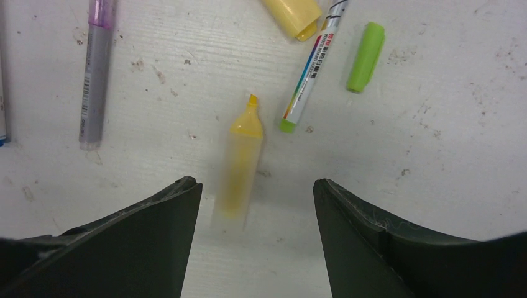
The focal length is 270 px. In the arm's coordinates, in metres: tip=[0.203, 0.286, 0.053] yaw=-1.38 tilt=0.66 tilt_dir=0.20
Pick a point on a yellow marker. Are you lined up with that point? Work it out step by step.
Yellow marker: pixel (246, 131)
Going straight down, the gripper lands at: (257, 164)
Error right in the picture ≈ -0.007 m
Error up in the picture ≈ 0.023 m
Picture right, in the arm's axes = (cos(yaw), sin(yaw)) = (cos(-1.38), sin(-1.38)) = (0.190, -0.982)
Picture up, in the arm's axes = (-sin(yaw), cos(yaw)) = (0.982, 0.190)
Move = error right × picture right + error up × picture up = -0.007 × (0.190, -0.982) + 0.023 × (0.982, 0.190) = (0.021, 0.011) m
New position = tip + move = (0.203, 0.286) + (0.021, 0.011) = (0.224, 0.297) m
Distance to move = √(0.021² + 0.011²) = 0.024 m
Lined up (within 0.02 m)? 0.024 ≥ 0.02, so no
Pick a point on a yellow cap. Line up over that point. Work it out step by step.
Yellow cap: pixel (295, 13)
Going straight down, the gripper lands at: (257, 164)
Error right in the picture ≈ 0.023 m
Error up in the picture ≈ 0.092 m
Picture right, in the arm's axes = (cos(yaw), sin(yaw)) = (cos(-1.38), sin(-1.38)) = (0.190, -0.982)
Picture up, in the arm's axes = (-sin(yaw), cos(yaw)) = (0.982, 0.190)
Move = error right × picture right + error up × picture up = 0.023 × (0.190, -0.982) + 0.092 × (0.982, 0.190) = (0.095, -0.005) m
New position = tip + move = (0.203, 0.286) + (0.095, -0.005) = (0.298, 0.281) m
Distance to move = √(0.095² + (-0.005)²) = 0.095 m
Lined up to begin with (within 0.02 m)? 0.095 ≥ 0.02, so no
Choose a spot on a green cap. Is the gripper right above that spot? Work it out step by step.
Green cap: pixel (372, 43)
Going straight down, the gripper lands at: (257, 164)
Error right in the picture ≈ 0.073 m
Error up in the picture ≈ 0.079 m
Picture right, in the arm's axes = (cos(yaw), sin(yaw)) = (cos(-1.38), sin(-1.38)) = (0.190, -0.982)
Picture up, in the arm's axes = (-sin(yaw), cos(yaw)) = (0.982, 0.190)
Move = error right × picture right + error up × picture up = 0.073 × (0.190, -0.982) + 0.079 × (0.982, 0.190) = (0.091, -0.057) m
New position = tip + move = (0.203, 0.286) + (0.091, -0.057) = (0.294, 0.229) m
Distance to move = √(0.091² + (-0.057)²) = 0.107 m
Lined up (within 0.02 m)? 0.107 ≥ 0.02, so no
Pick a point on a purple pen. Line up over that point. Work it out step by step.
Purple pen: pixel (99, 29)
Going straight down, the gripper lands at: (257, 164)
Error right in the picture ≈ -0.096 m
Error up in the picture ≈ 0.086 m
Picture right, in the arm's axes = (cos(yaw), sin(yaw)) = (cos(-1.38), sin(-1.38)) = (0.190, -0.982)
Picture up, in the arm's axes = (-sin(yaw), cos(yaw)) = (0.982, 0.190)
Move = error right × picture right + error up × picture up = -0.096 × (0.190, -0.982) + 0.086 × (0.982, 0.190) = (0.066, 0.111) m
New position = tip + move = (0.203, 0.286) + (0.066, 0.111) = (0.269, 0.397) m
Distance to move = √(0.066² + 0.111²) = 0.129 m
Lined up to begin with (within 0.02 m)? 0.129 ≥ 0.02, so no
